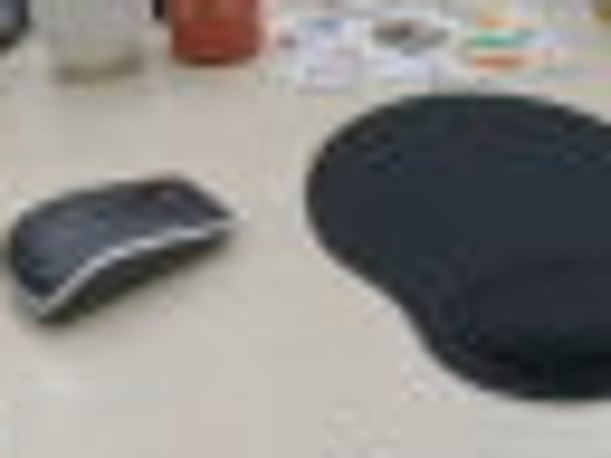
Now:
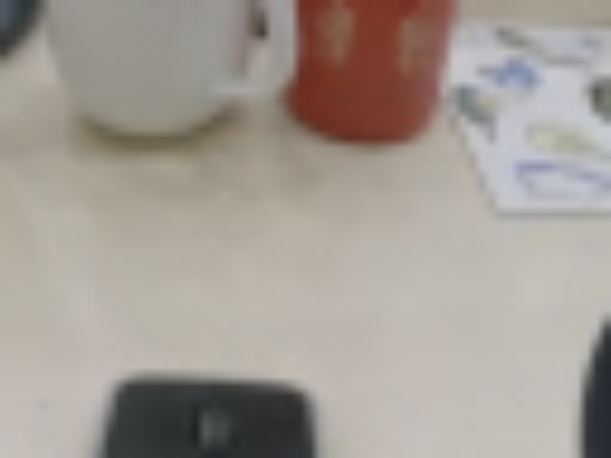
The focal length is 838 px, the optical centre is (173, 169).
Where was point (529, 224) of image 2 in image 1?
[306, 93]
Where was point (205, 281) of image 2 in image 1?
[114, 129]
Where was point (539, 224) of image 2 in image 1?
[312, 93]
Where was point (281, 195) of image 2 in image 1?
[162, 92]
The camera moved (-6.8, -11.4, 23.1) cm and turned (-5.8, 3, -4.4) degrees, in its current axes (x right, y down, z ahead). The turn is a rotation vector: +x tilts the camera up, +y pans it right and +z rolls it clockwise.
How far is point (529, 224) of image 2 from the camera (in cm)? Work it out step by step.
In image 1: (306, 93)
Lens distortion: too large to triangulate
Estimated depth ≈ 28.5 cm
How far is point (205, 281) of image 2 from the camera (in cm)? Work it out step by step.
In image 1: (114, 129)
Lens distortion: small
Corrected for the turn = (114, 129) rotated by (5.8, -3, 4.4) degrees = (75, 37)
Parallax in y = 37 − 281 = -244 px
Pixels from centre = 37 − 169 = -132 px
Depth = (focal length × move down − pixels from centre × move ahead) / parallax = (838 × (-11.4) − (-132) × 23.1) / (-244) = (-9553.2 − (-3049.2)) / (-244) = -6504 / (-244) = 26.7 cm
